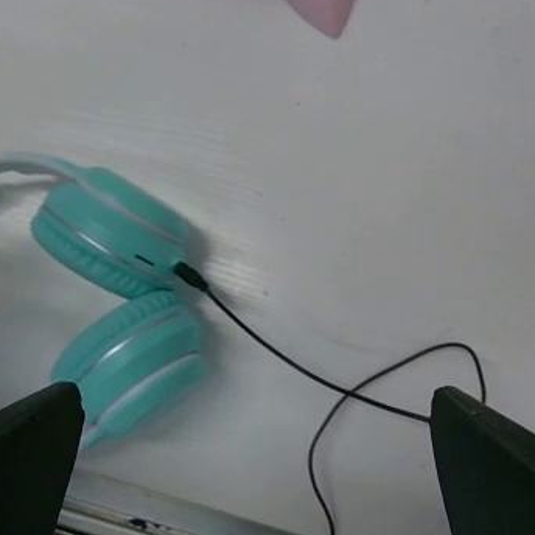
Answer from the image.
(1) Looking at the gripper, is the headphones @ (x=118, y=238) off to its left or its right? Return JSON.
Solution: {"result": "left"}
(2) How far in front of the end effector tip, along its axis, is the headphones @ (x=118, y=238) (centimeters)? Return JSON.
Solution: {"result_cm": 14.8}
